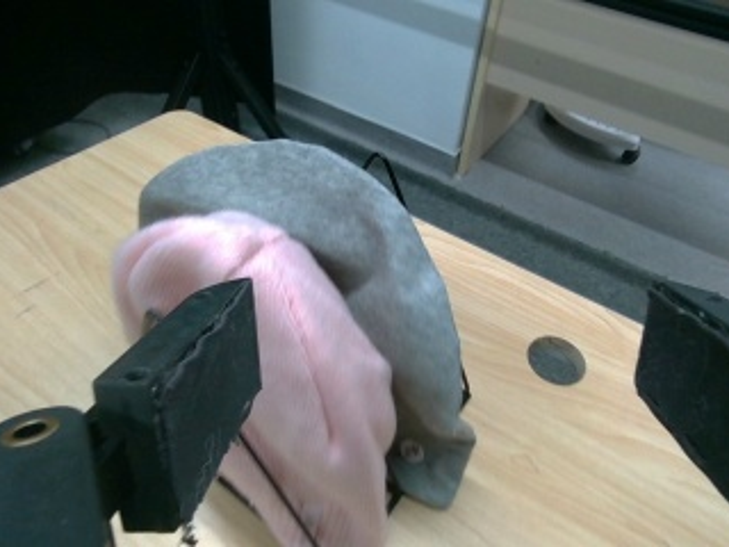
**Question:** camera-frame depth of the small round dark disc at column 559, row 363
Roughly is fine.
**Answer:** 40 cm

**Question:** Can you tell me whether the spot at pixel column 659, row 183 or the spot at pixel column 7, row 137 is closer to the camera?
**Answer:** the spot at pixel column 7, row 137

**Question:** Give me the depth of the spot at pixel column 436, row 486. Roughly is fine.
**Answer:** 32 cm

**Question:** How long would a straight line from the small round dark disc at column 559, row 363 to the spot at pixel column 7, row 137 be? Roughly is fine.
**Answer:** 148 cm

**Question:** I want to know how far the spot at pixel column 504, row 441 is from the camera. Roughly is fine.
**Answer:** 35 cm

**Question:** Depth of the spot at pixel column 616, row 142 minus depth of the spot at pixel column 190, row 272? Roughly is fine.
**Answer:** 147 cm

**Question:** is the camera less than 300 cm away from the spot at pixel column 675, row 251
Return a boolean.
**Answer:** true

